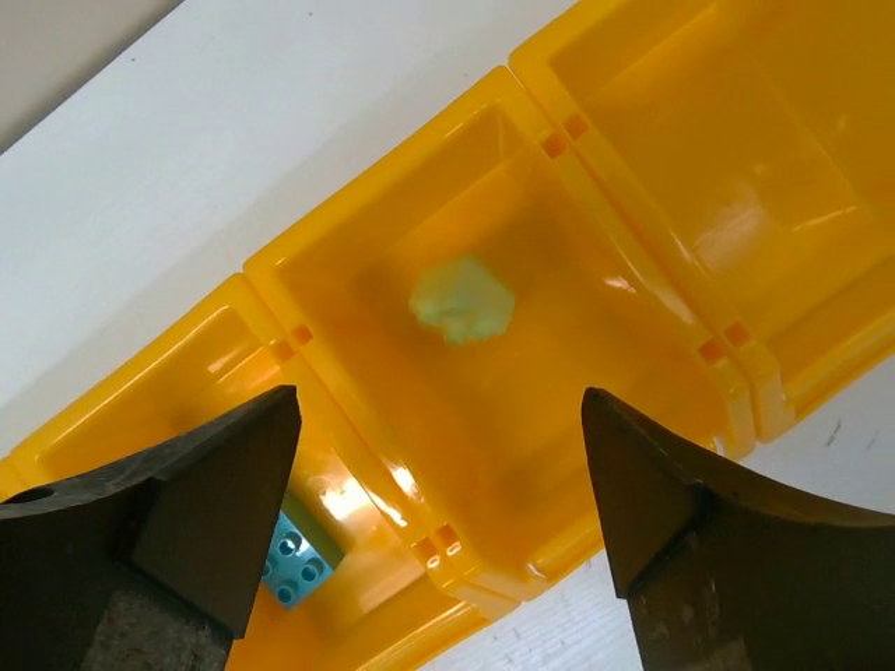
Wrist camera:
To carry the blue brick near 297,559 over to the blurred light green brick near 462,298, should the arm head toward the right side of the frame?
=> Yes
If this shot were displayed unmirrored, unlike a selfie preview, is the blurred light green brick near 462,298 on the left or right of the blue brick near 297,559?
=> Right
